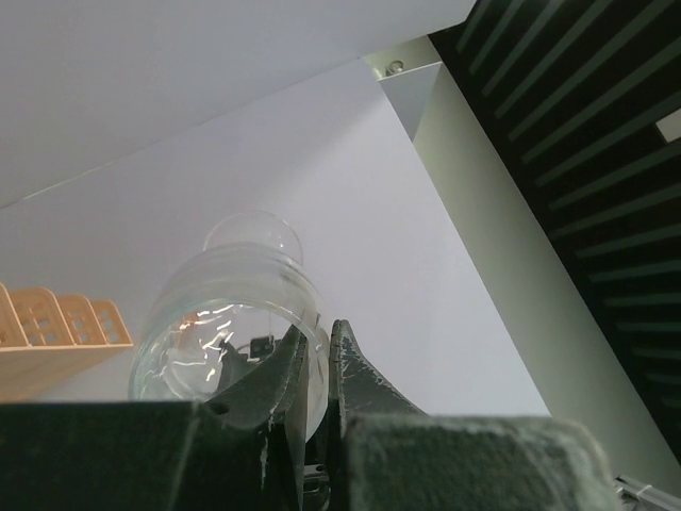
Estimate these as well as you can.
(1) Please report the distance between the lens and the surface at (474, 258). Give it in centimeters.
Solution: approximately 222.2 centimeters
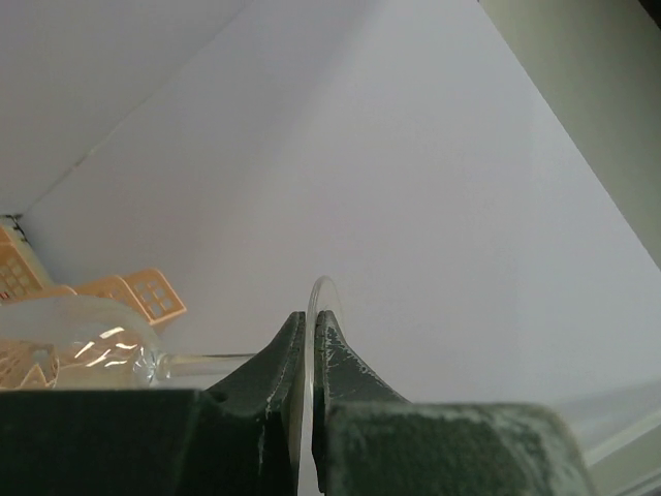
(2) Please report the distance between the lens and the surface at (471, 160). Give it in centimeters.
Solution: approximately 68.6 centimeters
